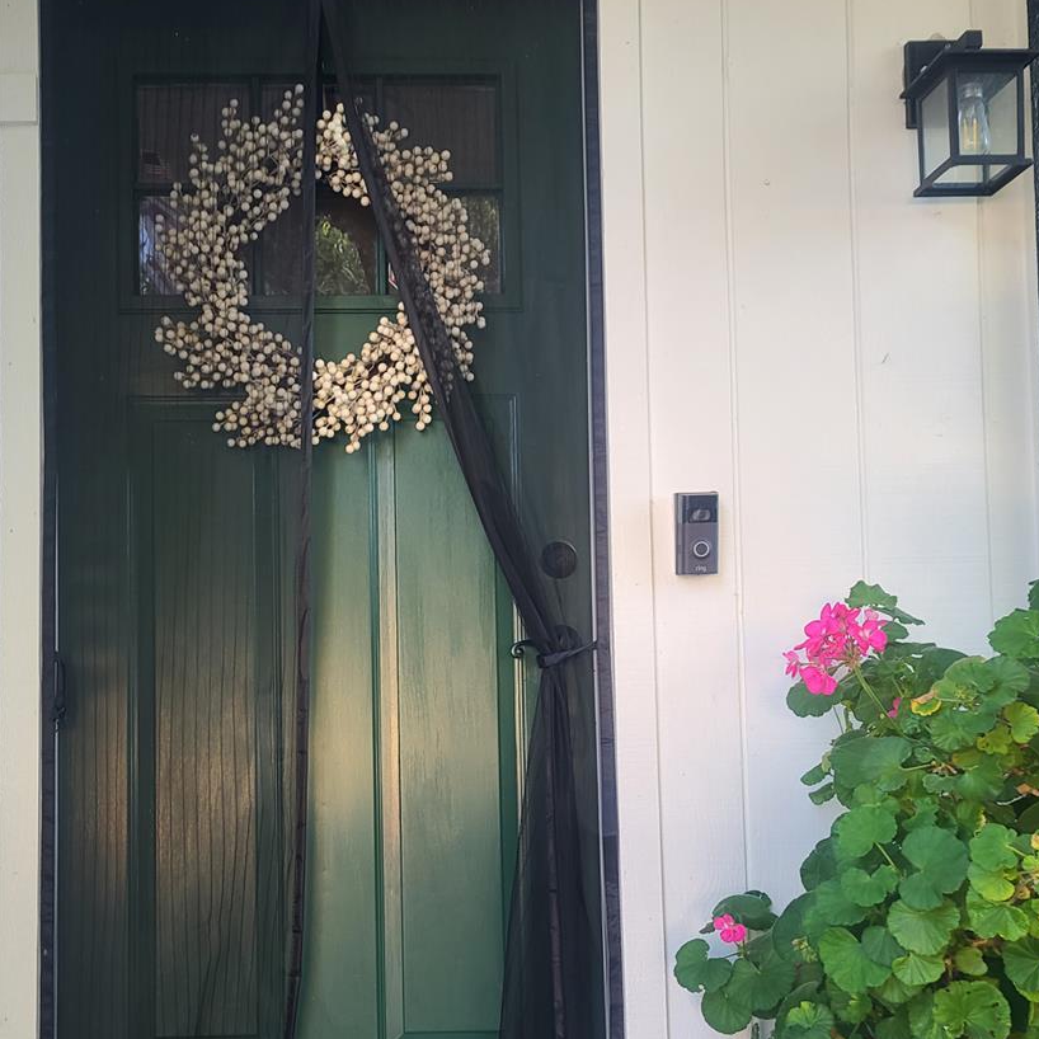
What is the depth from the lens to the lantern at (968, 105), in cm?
212.8
